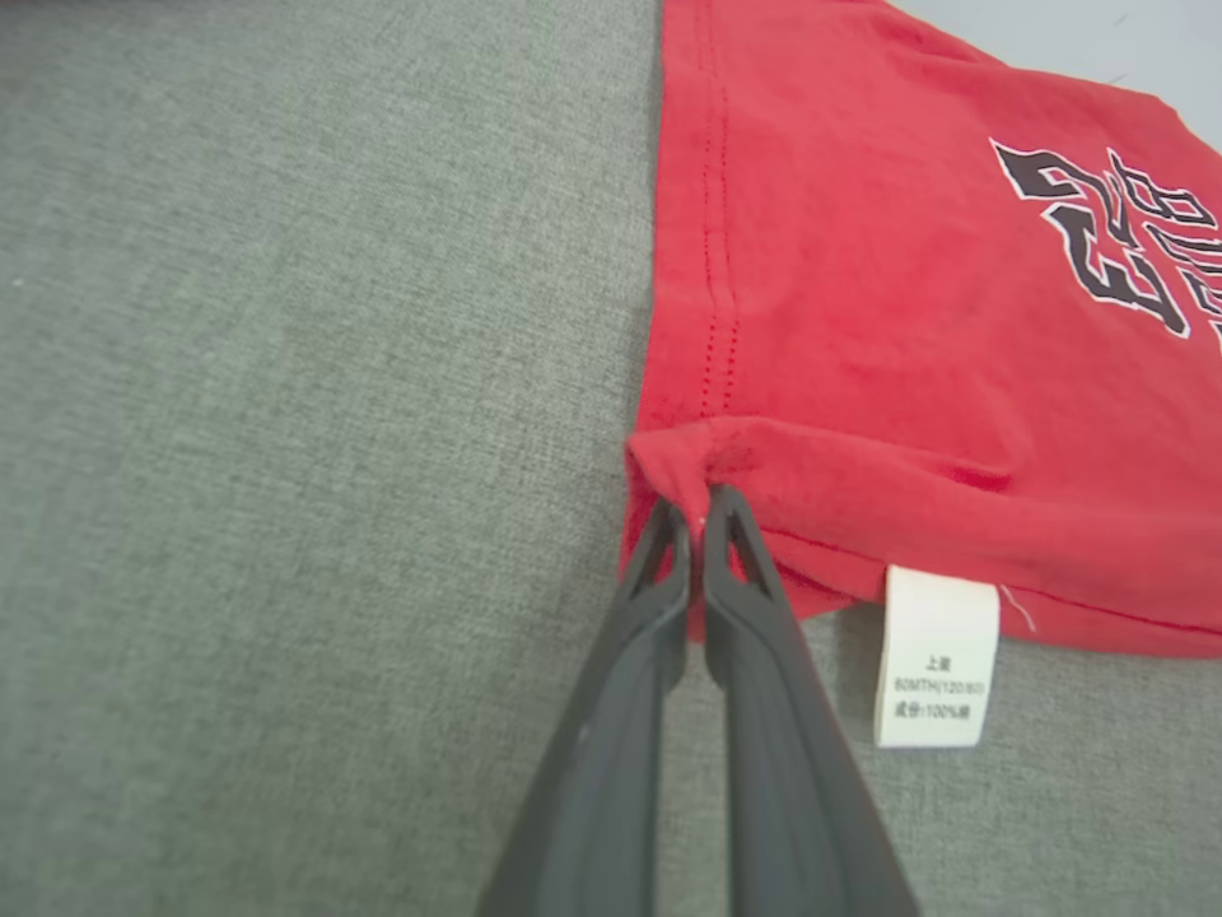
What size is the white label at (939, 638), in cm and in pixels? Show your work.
Actual size ≈ 3.1 cm
Edge pixels: (929, 747), (945, 577)
Apparent size = √((945 − 929)² + (747 − 577)²) = 171 px
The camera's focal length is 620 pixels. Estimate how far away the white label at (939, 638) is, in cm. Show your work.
Distance from the camera = focal length × actual size / apparent size = 620 × 3.1 / 171 = 11.2 cm
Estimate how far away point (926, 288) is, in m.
0.165
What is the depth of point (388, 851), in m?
0.086
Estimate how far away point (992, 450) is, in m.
0.145
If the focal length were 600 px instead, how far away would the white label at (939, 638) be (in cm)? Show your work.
Distance from the camera = focal length × actual size / apparent size = 600 × 3.1 / 171 = 10.9 cm
